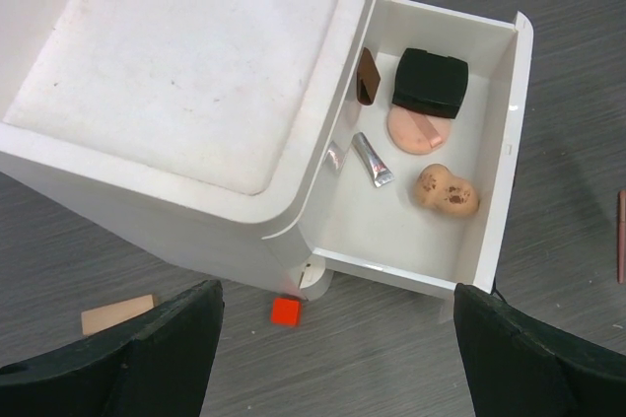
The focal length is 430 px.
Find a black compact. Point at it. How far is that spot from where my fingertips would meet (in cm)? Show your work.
Where the fingertips would meet: at (336, 290), depth ≈ 14.9 cm
Black compact: at (432, 76), depth ≈ 39.1 cm
Ahead = object depth − fingertip depth = 39.1 − 14.9 = 24.2 cm
Right of the fingertips ≈ 8.4 cm
Down from the fingertips ≈ -16.8 cm
Distance = √(ahead² + right² + down²) = √(24.2² + 8.4² + (-16.8)²) = 30.6 cm
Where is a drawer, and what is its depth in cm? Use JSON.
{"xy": [388, 242], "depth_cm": 37.7}
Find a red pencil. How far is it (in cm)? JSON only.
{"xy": [621, 211], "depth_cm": 46.3}
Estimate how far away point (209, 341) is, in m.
0.135
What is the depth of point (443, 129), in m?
0.395
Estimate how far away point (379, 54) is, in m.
0.425
